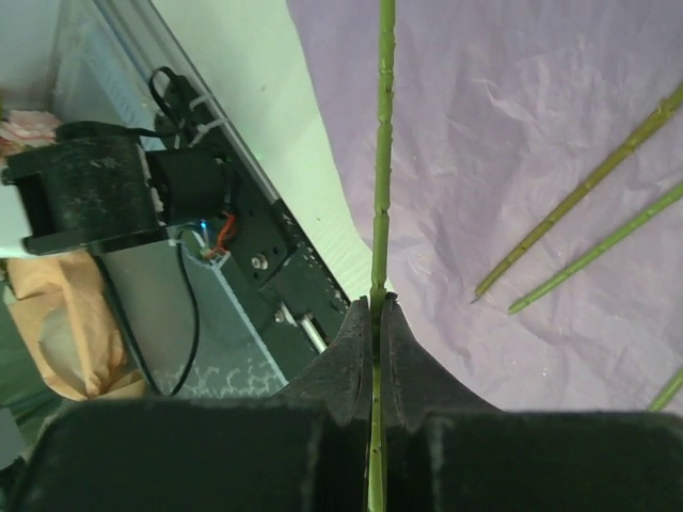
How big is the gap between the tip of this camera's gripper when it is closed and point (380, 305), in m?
0.015

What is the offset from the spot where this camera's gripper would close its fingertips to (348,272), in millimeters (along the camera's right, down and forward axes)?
(-6, -4, 203)

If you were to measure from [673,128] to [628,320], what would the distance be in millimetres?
98

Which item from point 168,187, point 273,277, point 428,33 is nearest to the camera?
point 428,33

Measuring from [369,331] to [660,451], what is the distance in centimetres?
8.6

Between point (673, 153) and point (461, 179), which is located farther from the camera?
point (461, 179)

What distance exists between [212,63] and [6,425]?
2317 mm

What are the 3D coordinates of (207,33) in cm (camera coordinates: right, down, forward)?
(-11.1, -18.6, 39.4)

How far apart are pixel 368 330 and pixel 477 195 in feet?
0.558

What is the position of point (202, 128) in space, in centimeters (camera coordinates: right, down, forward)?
(-11.9, -11.0, 40.8)

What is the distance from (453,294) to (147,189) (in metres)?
0.222

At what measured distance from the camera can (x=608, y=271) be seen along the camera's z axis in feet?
0.749

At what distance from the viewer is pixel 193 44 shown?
40.8 centimetres

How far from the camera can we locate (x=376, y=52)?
0.877ft

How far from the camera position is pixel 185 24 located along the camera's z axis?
41.1 centimetres

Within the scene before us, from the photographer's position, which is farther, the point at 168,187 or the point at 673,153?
the point at 168,187

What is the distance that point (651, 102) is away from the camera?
0.648ft

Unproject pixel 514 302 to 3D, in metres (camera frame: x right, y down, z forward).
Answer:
(0.104, 0.028, 0.267)

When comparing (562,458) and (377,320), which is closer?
(562,458)

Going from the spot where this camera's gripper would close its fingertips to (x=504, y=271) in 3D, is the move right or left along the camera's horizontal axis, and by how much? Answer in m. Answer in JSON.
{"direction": "right", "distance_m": 0.085}

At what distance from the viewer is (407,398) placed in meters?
0.073

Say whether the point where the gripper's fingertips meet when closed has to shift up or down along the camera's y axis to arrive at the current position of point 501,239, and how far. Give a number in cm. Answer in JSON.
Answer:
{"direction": "up", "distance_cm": 2.7}

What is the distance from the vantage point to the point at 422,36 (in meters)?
0.250

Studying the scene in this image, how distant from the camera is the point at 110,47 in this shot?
0.494 m

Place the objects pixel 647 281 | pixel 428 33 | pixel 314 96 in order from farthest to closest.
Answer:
pixel 314 96
pixel 428 33
pixel 647 281

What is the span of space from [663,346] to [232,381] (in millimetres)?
401

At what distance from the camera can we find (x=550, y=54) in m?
0.217
